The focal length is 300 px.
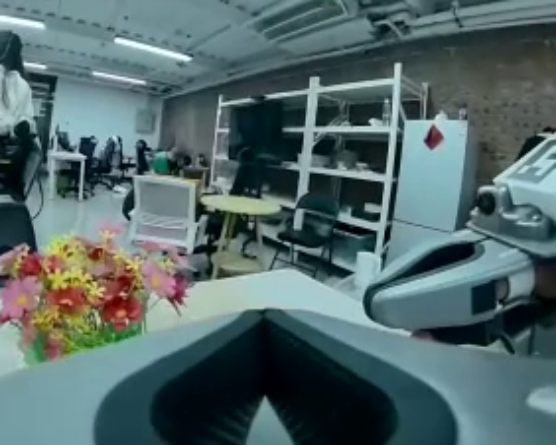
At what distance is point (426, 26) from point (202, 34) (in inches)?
118.94

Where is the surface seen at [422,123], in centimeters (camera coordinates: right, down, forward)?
(113.2, -72.9, 208.6)

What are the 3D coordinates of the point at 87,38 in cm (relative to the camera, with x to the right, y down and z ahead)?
(-278.7, -262.4, 324.3)

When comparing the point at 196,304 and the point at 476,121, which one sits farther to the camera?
the point at 476,121

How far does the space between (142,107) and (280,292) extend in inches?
210.79

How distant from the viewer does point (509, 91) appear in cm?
199.8

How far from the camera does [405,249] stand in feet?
7.547

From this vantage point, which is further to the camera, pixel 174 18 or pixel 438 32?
pixel 174 18

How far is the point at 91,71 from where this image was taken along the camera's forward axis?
4.054 meters

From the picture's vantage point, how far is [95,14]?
2.874 m

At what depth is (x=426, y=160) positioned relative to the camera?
2.107 meters

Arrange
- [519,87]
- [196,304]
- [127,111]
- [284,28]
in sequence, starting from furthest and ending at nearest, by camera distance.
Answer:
[127,111], [284,28], [519,87], [196,304]

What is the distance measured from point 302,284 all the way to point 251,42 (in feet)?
13.262

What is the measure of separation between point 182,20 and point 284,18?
58.21 inches

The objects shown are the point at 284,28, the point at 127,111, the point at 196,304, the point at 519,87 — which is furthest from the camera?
the point at 127,111

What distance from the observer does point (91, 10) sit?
2750mm

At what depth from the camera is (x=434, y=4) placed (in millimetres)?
2259

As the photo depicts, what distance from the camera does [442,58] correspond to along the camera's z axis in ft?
7.712

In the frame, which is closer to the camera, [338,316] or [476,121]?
[338,316]

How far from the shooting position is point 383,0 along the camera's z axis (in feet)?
7.609

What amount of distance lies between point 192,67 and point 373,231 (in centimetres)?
395.8

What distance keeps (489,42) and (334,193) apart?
210.9 cm

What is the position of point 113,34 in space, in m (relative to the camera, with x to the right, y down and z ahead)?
(-2.420, -2.714, 3.363)
